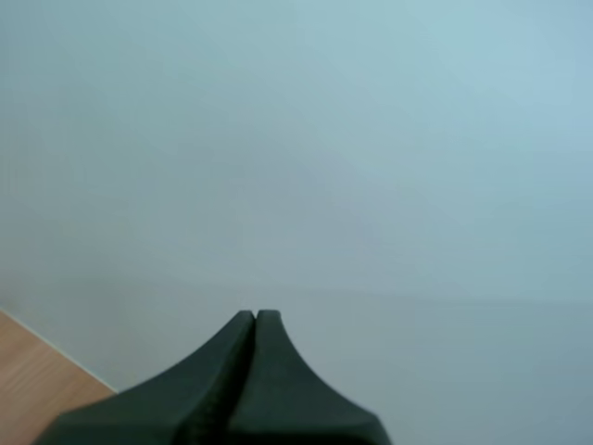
Could you check if pixel x=342, y=312 is closer to the camera than 200 mm?
Options: Yes | No
No
Which one's nearer, pixel x=489, y=414 or pixel x=505, y=46?
Options: pixel x=505, y=46 | pixel x=489, y=414
pixel x=505, y=46
What is the depth value of pixel x=407, y=324?
Options: 142 mm | 90 mm | 222 mm | 347 mm
347 mm
Straight-line distance, pixel x=407, y=324 to pixel x=337, y=101?
Options: 218 mm | 108 mm
218 mm
distance from camera to pixel x=337, y=101?
Options: 201 mm | 402 mm | 569 mm | 284 mm
284 mm
